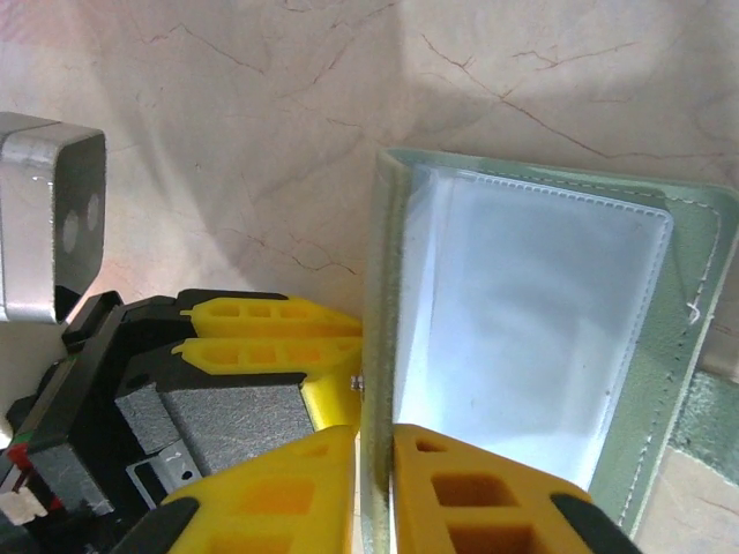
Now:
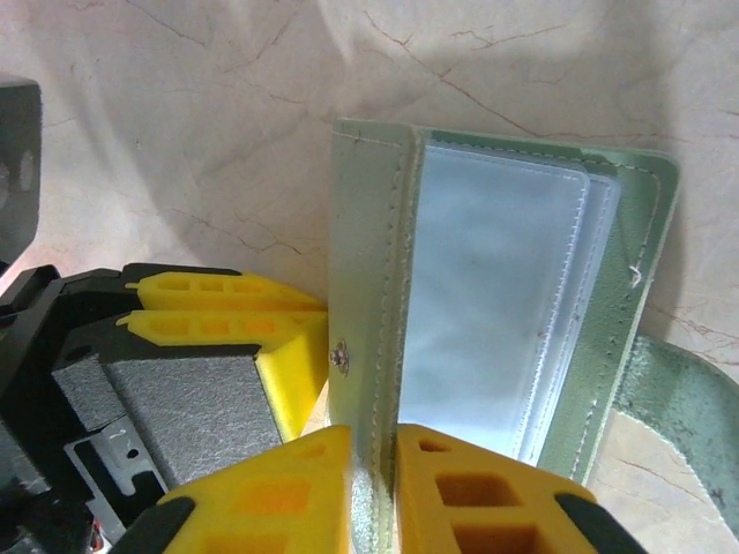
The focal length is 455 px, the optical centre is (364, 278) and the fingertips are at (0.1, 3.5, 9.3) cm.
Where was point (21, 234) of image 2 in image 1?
[88, 270]
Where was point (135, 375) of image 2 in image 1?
[189, 403]
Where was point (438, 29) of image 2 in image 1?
[499, 50]
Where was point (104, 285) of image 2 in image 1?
[161, 312]
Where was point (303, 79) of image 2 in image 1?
[359, 102]
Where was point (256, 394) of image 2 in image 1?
[302, 421]
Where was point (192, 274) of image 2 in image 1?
[241, 299]
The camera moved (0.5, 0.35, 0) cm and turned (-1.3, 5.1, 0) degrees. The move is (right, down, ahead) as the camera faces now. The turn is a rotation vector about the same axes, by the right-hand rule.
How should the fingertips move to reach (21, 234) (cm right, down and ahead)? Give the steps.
Match in image 1: (88, 270)
Lens distortion: too large to triangulate
Estimated depth ≈ 11.6 cm
Right of the camera ≈ -8.9 cm
Down from the camera ≈ -1.1 cm
From the fingertips = (right, down, depth) - fingertips = (-8.9, -1.1, 11.6) - (0.1, 3.5, 9.3) = (-9.0, -4.6, 2.3) cm
If I closed now, would that point be between the fingertips? no
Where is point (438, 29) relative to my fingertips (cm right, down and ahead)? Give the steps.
Match in image 1: (499, 50)
Lens distortion: small, but the point shifts too little to triangulate reliably
Estimated depth ≈ 11.7 cm
Right of the camera = (x - centre x) × depth / focal length = (438 - 364) × 11.7 / 455 = 1.9 cm
Down from the camera = (y - centre y) × depth / focal length = (29 - 278) × 11.7 / 455 = -6.4 cm
From the fingertips = (right, down, depth) - fingertips = (1.9, -6.4, 11.7) - (0.1, 3.5, 9.3) = (1.8, -9.9, 2.4) cm
If I closed now, would that point be between the fingertips? no
